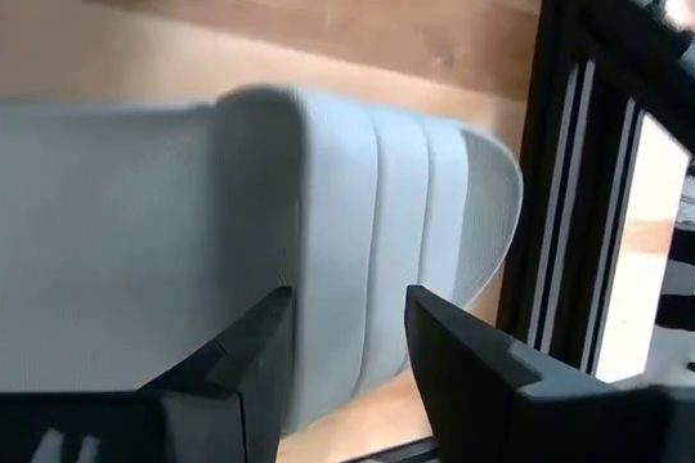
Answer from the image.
approach-axis distance from the fingertips to the black frame rail at x=564, y=193 (centimetres): 11.9
L/R of the black frame rail at x=564, y=193 w.r.t. gripper: right
offset from gripper axis to the ribbed strap at x=348, y=257 (centimetres): left 0.2 and up 1.1
